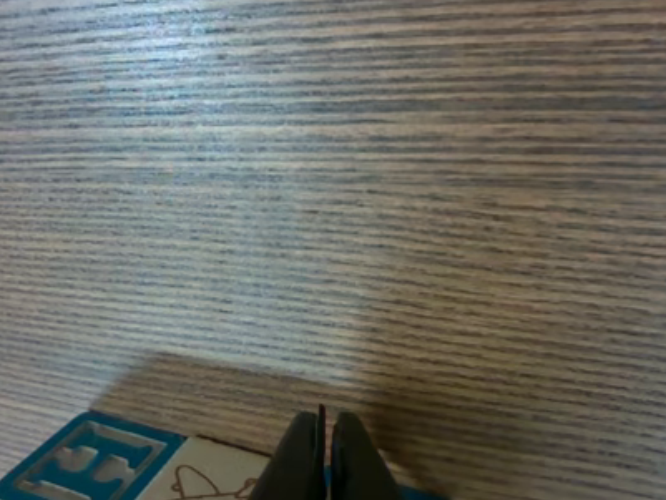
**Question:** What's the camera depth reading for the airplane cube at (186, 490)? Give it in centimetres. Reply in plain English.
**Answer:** The estimated depth of the airplane cube at (186, 490) from the camera is 10.8 cm.

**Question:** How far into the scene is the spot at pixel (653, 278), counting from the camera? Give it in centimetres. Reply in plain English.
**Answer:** The camera is separated from the spot at pixel (653, 278) by 8.4 cm.

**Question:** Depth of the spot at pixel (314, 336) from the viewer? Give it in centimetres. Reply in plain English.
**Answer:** The camera is separated from the spot at pixel (314, 336) by 10.6 cm.

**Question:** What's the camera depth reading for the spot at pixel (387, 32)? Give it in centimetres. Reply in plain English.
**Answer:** The scene depth at the spot at pixel (387, 32) is 8.5 cm.

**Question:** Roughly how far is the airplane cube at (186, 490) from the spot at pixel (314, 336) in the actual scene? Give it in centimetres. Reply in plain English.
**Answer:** The distance separating the airplane cube at (186, 490) and the spot at pixel (314, 336) is roughly 4.1 cm.

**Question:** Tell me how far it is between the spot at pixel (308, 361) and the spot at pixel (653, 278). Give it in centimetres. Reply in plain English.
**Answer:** Between the spot at pixel (308, 361) and the spot at pixel (653, 278), the distance is 6.3 cm.

